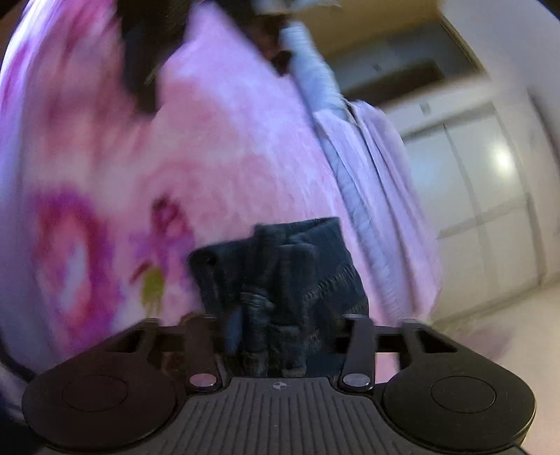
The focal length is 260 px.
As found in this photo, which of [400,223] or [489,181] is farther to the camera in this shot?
[489,181]

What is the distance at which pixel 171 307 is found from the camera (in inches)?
6.35

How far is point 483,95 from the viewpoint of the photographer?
5.234ft

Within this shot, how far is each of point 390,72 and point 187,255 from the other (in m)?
3.068

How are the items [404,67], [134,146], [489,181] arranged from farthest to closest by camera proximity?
[404,67]
[489,181]
[134,146]

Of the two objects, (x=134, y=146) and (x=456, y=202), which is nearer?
(x=134, y=146)

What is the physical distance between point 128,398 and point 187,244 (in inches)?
6.27

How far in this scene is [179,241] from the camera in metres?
0.190

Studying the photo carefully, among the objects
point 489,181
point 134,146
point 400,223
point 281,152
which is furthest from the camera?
point 489,181

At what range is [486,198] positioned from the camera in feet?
5.761

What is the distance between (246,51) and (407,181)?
0.571 m

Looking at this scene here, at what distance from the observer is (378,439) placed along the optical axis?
0.038 m

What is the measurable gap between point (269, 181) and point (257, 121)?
0.409 ft

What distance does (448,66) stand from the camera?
196.6cm

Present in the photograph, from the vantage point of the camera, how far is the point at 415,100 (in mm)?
1925

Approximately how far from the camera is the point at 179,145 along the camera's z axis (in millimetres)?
224

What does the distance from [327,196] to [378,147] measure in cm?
28.1

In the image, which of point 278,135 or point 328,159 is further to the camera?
point 328,159

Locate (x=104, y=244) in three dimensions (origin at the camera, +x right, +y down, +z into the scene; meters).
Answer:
(-0.102, 0.002, 0.133)

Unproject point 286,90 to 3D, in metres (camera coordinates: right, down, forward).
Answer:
(0.024, -0.433, 0.679)

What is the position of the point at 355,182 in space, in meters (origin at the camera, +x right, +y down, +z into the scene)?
(0.231, -0.174, 0.755)

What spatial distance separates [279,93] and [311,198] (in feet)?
1.018

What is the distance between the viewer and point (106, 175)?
145mm
